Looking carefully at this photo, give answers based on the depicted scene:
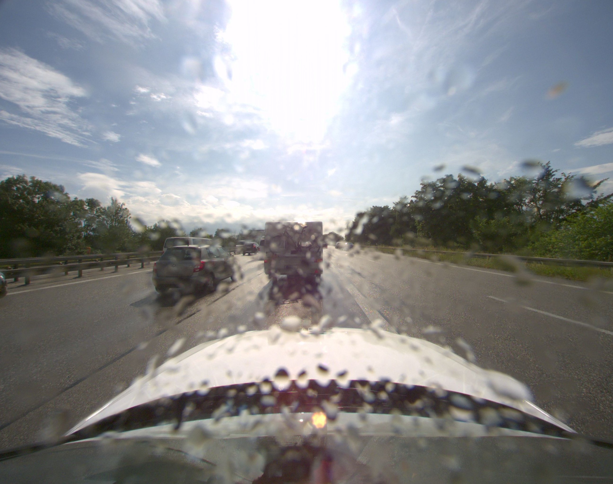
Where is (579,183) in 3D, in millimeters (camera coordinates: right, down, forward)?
(27981, -5841, 23858)

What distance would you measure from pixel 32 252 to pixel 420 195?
157 feet

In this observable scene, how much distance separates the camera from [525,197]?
2779 centimetres

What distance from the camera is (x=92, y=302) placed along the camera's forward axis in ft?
19.6

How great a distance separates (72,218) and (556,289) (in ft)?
174

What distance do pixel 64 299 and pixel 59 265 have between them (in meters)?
8.27

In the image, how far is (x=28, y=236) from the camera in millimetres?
28149

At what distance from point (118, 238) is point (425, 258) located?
5348 centimetres

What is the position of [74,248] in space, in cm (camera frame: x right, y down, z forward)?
(-3436, 115, 3330)

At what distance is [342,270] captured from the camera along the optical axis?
12.7 metres

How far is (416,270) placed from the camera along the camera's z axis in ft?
39.6

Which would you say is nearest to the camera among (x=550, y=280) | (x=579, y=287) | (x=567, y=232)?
(x=579, y=287)

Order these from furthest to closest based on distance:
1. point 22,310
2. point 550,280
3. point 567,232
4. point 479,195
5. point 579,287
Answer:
point 479,195
point 567,232
point 550,280
point 579,287
point 22,310

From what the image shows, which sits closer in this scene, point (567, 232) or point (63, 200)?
point (567, 232)

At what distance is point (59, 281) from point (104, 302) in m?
6.65

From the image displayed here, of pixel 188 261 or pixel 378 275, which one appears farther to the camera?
pixel 378 275

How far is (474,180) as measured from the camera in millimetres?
24171

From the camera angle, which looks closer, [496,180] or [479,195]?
[479,195]

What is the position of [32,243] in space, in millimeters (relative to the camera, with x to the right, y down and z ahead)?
(-35581, 358, 29345)

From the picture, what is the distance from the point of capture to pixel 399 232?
128ft

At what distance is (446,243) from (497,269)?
10.9 m

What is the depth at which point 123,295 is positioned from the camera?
271 inches

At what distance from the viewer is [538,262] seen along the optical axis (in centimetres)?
1090
